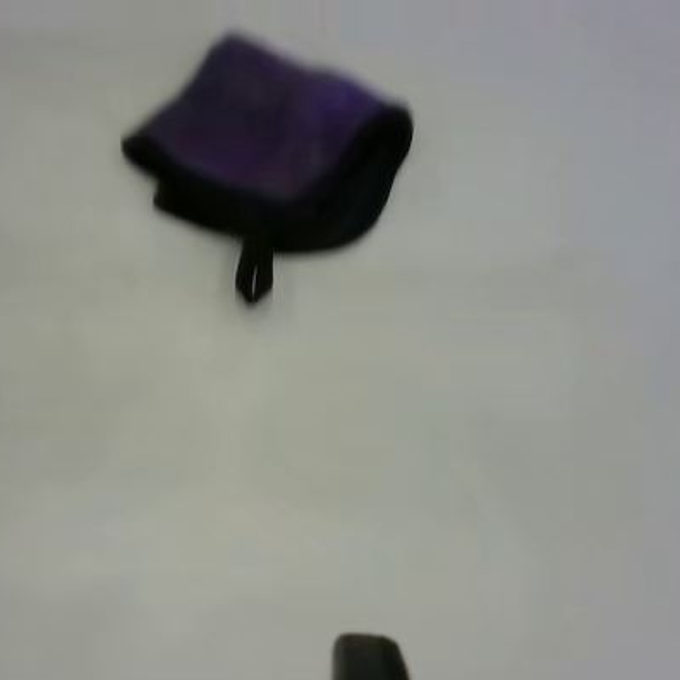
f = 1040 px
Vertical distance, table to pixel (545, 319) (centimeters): 0
